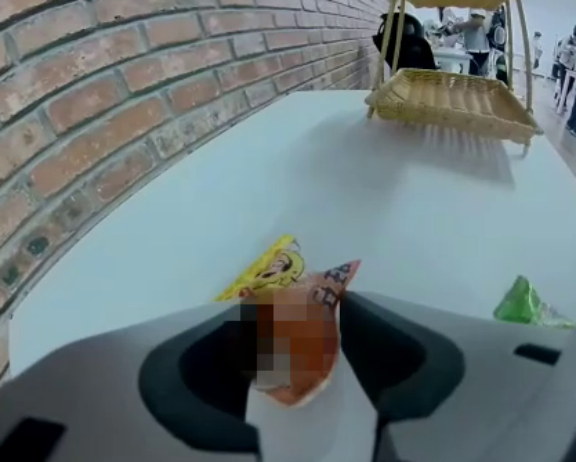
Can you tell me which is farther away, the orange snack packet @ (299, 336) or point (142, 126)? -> point (142, 126)
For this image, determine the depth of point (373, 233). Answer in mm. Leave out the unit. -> 167
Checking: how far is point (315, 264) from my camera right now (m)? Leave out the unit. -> 0.161
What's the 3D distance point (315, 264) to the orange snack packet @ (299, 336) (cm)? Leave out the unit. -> 6.9
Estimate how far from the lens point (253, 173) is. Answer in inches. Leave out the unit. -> 10.4
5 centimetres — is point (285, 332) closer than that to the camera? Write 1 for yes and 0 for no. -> 0
